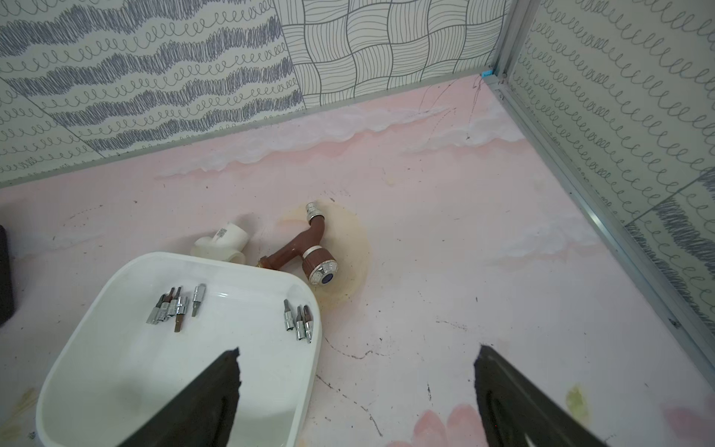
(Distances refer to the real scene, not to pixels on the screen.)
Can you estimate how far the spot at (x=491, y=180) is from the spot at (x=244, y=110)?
443 millimetres.
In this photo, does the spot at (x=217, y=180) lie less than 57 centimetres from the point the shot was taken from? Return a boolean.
True
